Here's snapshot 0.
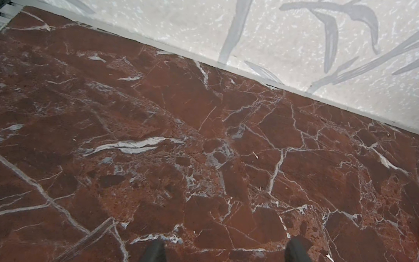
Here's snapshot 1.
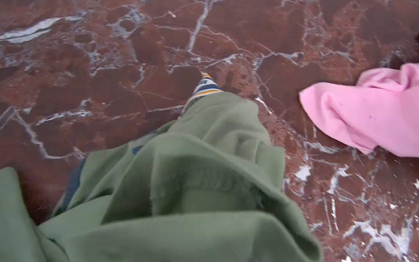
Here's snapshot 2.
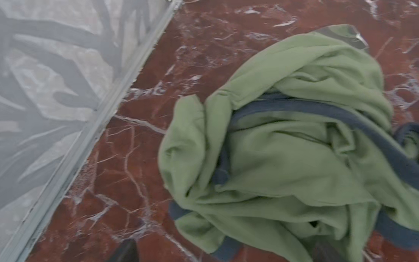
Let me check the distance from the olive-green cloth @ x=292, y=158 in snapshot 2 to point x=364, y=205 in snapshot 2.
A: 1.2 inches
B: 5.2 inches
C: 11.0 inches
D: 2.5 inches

D

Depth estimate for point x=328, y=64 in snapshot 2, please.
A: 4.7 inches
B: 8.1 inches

B

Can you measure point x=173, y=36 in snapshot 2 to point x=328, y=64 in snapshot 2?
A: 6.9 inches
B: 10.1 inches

B

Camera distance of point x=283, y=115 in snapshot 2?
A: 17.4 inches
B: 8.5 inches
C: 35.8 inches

B

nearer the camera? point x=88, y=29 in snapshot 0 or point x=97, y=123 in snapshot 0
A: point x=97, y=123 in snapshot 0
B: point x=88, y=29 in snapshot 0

A

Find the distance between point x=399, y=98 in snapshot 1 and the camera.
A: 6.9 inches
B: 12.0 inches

B

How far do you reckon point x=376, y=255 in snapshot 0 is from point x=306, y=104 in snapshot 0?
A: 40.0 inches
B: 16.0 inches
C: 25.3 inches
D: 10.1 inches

D

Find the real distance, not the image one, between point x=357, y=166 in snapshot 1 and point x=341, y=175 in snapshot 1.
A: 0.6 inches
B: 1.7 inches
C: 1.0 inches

C

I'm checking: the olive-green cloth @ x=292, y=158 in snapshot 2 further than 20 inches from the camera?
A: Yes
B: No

B

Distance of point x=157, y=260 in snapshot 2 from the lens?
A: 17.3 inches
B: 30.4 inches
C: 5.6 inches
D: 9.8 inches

D

